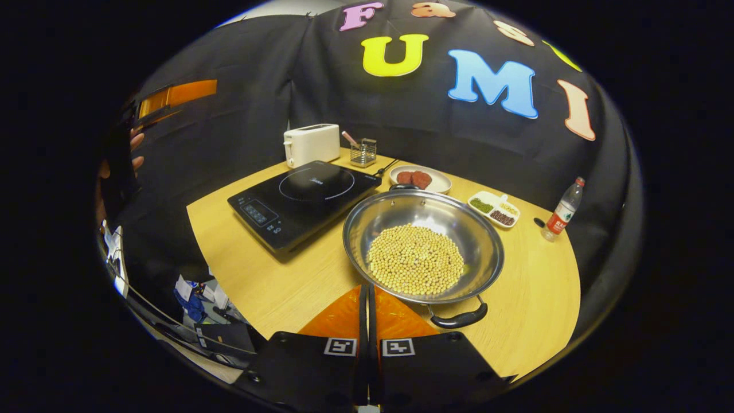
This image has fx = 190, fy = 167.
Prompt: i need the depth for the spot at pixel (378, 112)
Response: The z-distance from the camera to the spot at pixel (378, 112) is 0.728 metres.

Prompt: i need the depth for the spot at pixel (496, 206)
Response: The z-distance from the camera to the spot at pixel (496, 206) is 0.471 metres.

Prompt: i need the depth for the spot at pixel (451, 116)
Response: The z-distance from the camera to the spot at pixel (451, 116) is 0.577 metres.

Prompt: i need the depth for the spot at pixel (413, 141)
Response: The z-distance from the camera to the spot at pixel (413, 141) is 0.725 metres.

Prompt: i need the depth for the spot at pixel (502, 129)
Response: The z-distance from the camera to the spot at pixel (502, 129) is 0.485 metres.

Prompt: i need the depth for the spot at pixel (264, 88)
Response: The z-distance from the camera to the spot at pixel (264, 88) is 0.786 metres.

